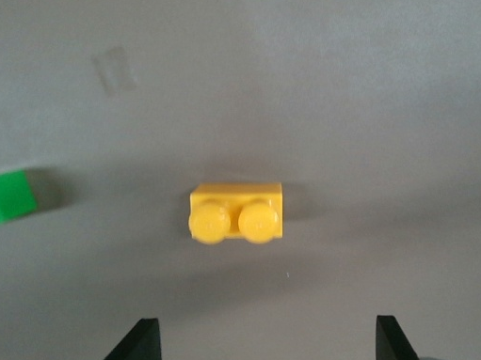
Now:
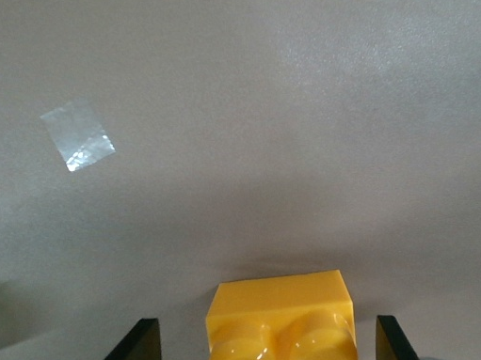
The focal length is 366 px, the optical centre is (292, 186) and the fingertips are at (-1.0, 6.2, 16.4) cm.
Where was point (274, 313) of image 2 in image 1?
[233, 197]
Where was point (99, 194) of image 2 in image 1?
[125, 113]
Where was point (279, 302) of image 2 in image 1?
[237, 192]
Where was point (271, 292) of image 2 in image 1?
[233, 187]
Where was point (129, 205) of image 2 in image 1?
[145, 123]
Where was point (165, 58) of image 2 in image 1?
[178, 27]
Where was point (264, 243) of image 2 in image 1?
[233, 159]
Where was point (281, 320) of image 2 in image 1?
[237, 201]
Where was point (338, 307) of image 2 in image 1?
[273, 197]
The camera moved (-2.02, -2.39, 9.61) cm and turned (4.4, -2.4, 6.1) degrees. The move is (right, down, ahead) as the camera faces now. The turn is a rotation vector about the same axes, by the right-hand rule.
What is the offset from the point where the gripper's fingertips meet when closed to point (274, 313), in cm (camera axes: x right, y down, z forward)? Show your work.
Same point in image 1: (233, 197)
Lens distortion: small
Without the rotation = (233, 197) rotated by (-4.4, 2.4, -6.1) degrees = (251, 230)
Disparity in y = 230 - 313 = -83 px
Pixels from centre = 230 - 186 = 44 px
Depth = (focal length * move down - pixels from centre * move ahead) / disparity = (366 * (-2.39) - 44 * 9.61) / (-83) = (-874.74 - 422.84) / (-83) = -1297.58 / (-83) = 15.6 cm
Right of the camera = (x - centre x) * depth / focal length = (274 - 292) * 15.6 / 366 = -0.8 cm
Down from the camera = (y - centre y) * depth / focal length = (313 - 186) * 15.6 / 366 = 5.4 cm
From the fingertips = (right, down, depth) - fingertips = (-0.8, 5.4, 15.6) - (-1.0, 6.2, 16.4) = (0.2, -0.8, -0.8) cm
If I closed now, would that point be between the fingertips? yes
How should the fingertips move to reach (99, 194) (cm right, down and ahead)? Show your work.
Same point in image 1: (125, 113)
Lens distortion: small
Without the rotation = (125, 113) rotated by (-4.4, 2.4, -6.1) degrees = (140, 160)
Disparity in x = 140 - 99 = 41 px
Pixels from centre = 140 - 292 = -152 px
Depth = (focal length * move right - pixels from centre * move ahead) / disparity = (366 * (-2.02) - (-152) * 9.61) / 41 = (-739.32 - (-1460.72)) / 41 = 721.4 / 41 = 17.6 cm
Right of the camera = (x - centre x) * depth / focal length = (99 - 292) * 17.6 / 366 = -9.3 cm
Down from the camera = (y - centre y) * depth / focal length = (194 - 186) * 17.6 / 366 = 0.4 cm
From the fingertips = (right, down, depth) - fingertips = (-9.3, 0.4, 17.6) - (-1.0, 6.2, 16.4) = (-8.3, -5.8, 1.2) cm
If I closed now, would that point be between the fingertips? no
